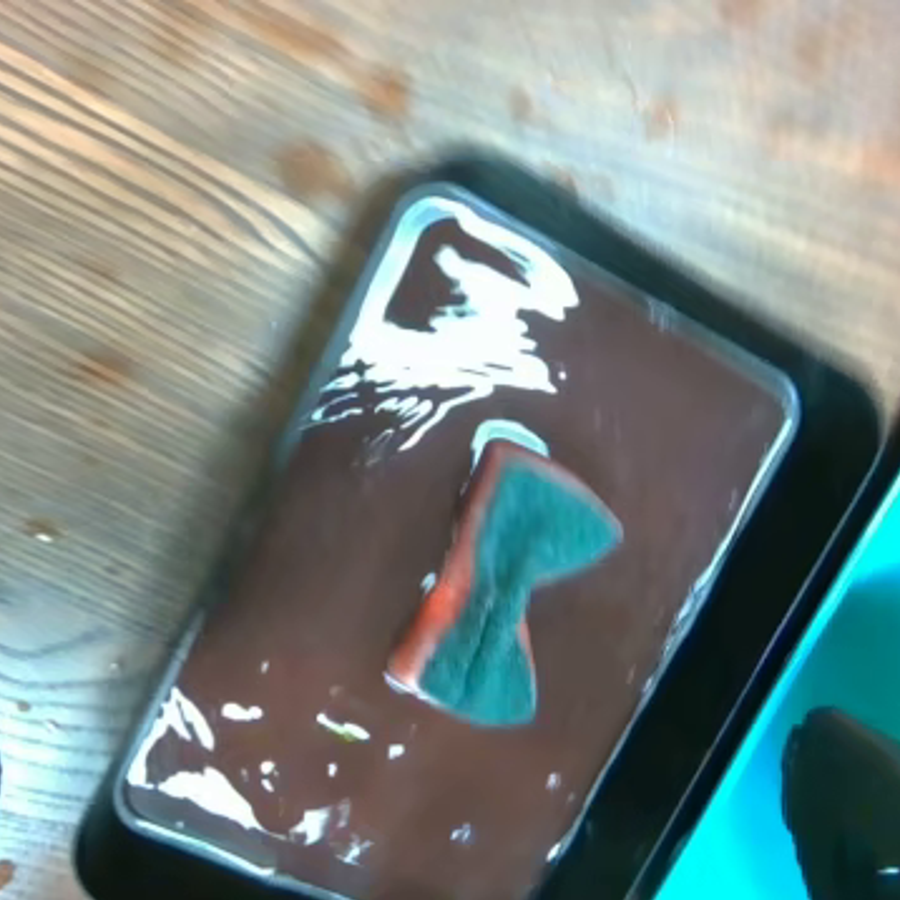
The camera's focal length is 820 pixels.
gripper approach distance the sponge - 166 mm
the black tray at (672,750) distance along gripper axis - 156 mm
the black tray horizontal side vs hand - right
the black tray vertical offset from gripper line, end-effector frame - 163 mm down
